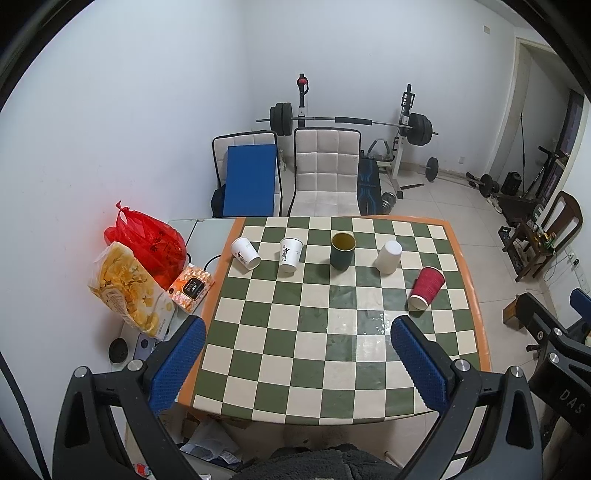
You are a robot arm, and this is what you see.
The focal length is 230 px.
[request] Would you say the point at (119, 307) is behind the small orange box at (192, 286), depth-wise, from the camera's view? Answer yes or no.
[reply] no
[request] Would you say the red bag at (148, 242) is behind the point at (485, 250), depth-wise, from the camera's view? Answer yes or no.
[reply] no
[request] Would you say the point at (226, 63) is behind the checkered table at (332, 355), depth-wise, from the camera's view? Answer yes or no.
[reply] yes
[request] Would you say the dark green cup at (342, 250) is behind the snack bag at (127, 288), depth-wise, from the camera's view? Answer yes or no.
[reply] yes
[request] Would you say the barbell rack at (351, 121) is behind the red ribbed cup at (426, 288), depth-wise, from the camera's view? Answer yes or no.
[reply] yes
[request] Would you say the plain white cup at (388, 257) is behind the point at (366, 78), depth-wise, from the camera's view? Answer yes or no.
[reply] no
